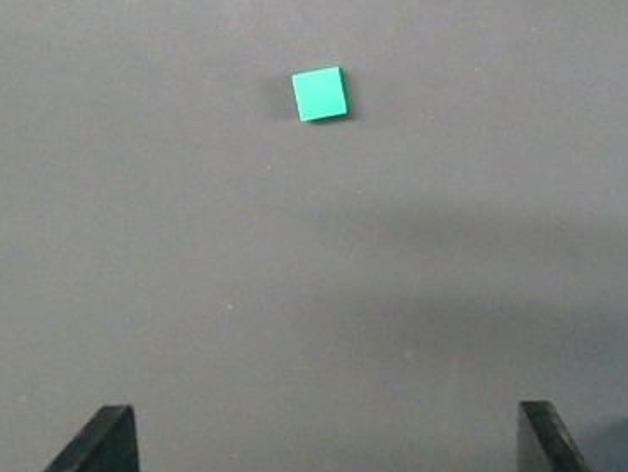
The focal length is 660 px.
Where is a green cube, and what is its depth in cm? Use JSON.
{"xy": [319, 89], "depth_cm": 51.1}
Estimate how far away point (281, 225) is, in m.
0.551
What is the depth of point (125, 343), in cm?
57.0
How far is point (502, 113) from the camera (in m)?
0.534
